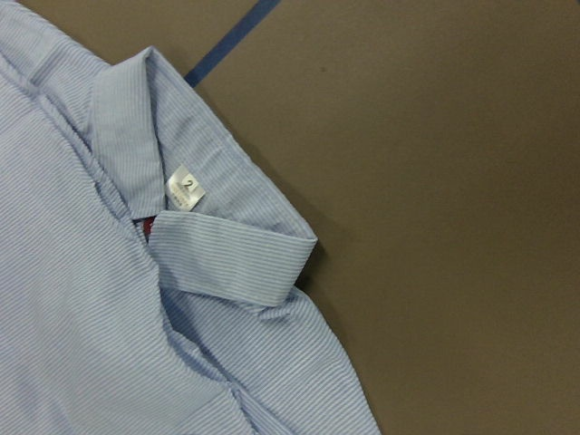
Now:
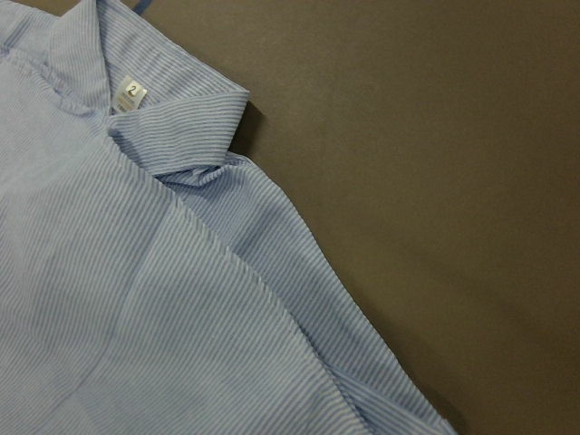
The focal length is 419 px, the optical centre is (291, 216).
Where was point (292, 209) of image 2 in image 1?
[345, 360]
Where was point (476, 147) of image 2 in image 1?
[527, 349]
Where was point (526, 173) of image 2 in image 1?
[565, 387]
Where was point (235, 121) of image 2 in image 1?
[299, 267]
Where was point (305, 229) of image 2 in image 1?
[355, 380]
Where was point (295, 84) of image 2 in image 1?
[363, 230]
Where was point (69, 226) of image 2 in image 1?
[133, 340]
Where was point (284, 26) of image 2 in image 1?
[359, 159]
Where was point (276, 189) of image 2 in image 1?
[333, 340]
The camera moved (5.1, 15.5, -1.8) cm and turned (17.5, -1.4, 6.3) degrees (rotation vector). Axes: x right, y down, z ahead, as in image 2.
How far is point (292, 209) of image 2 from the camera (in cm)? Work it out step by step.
Same point in image 1: (345, 360)
Lens distortion: small
With the camera's turn undone = (345, 360) rotated by (-17.5, 1.4, -6.3) degrees = (392, 517)
Parallax in y = 517 - 209 = 308 px
Pixels from centre = 517 - 216 = 301 px
Depth = (focal length * move down - pixels from centre * move ahead) / parallax = (419 * 15.5 - 301 * (-1.8)) / 308 = (6494.5 - (-541.8)) / 308 = 7036.3 / 308 = 22.8 cm
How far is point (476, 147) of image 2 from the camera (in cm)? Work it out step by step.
Same point in image 1: (527, 349)
Lens distortion: small
With the camera's turn undone = (527, 349) rotated by (-17.5, 1.4, -6.3) degrees = (602, 479)
Parallax in y = 479 - 147 = 332 px
Pixels from centre = 479 - 216 = 263 px
Depth = (focal length * move down - pixels from centre * move ahead) / parallax = (419 * 15.5 - 263 * (-1.8)) / 332 = (6494.5 - (-473.4)) / 332 = 6967.9 / 332 = 21.0 cm
